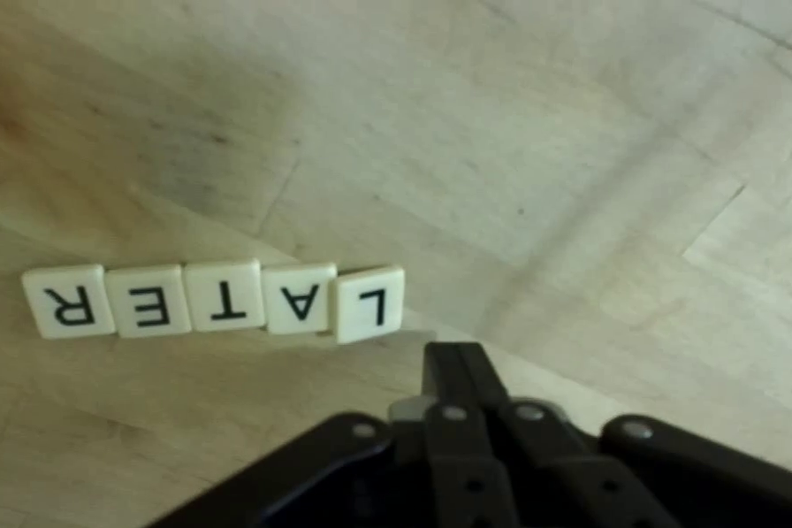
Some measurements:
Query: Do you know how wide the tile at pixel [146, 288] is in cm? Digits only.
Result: 1.8
